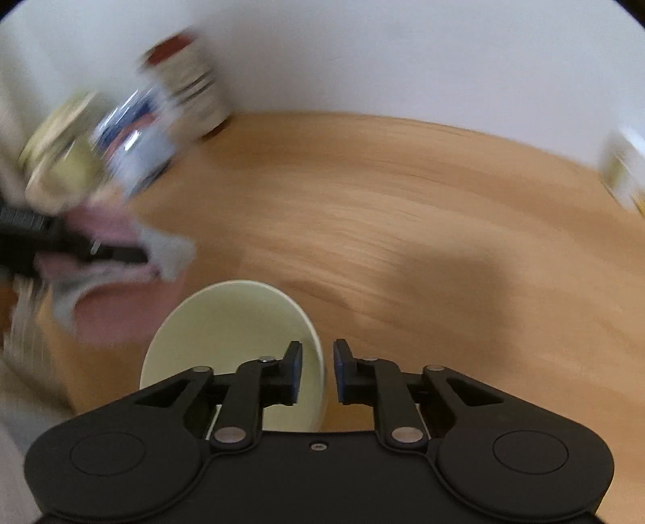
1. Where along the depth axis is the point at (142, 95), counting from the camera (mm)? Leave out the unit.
328
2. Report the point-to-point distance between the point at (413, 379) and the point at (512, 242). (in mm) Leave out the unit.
176
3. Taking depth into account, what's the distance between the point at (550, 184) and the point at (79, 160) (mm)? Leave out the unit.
665
